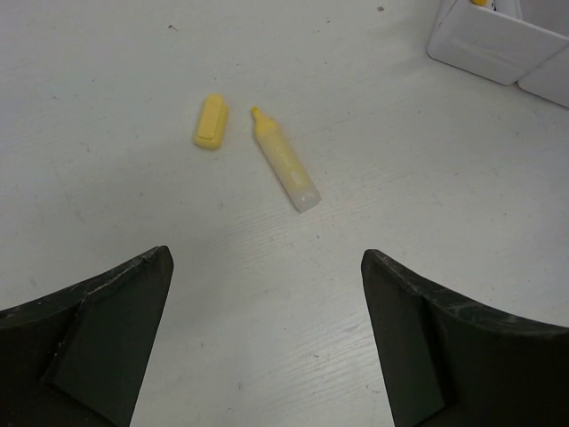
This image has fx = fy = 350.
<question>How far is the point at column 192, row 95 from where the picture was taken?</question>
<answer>about 321 mm</answer>
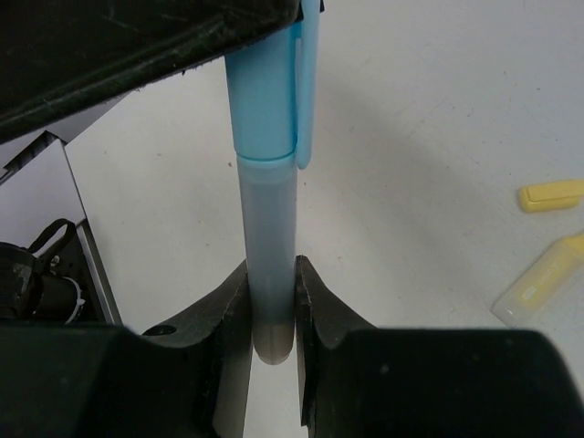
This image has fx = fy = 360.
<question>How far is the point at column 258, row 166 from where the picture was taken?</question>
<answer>about 88 mm</answer>
